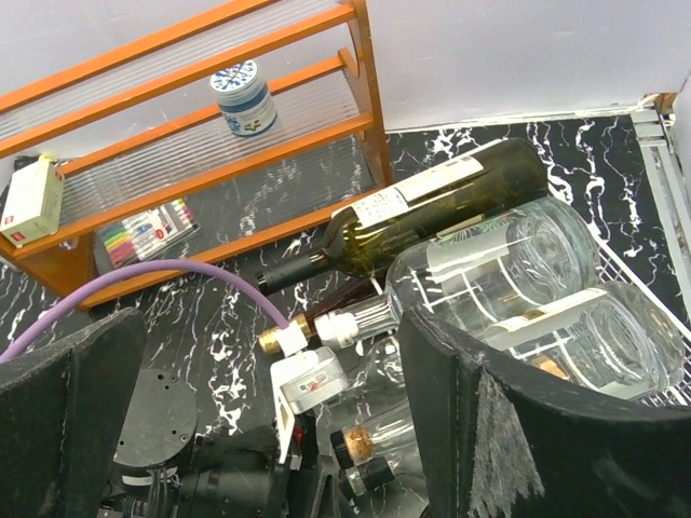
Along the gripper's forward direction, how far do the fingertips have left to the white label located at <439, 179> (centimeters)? 25.8 cm
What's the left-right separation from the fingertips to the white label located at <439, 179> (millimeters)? right: 145 mm
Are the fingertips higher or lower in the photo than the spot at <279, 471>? higher
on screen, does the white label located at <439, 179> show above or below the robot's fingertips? above
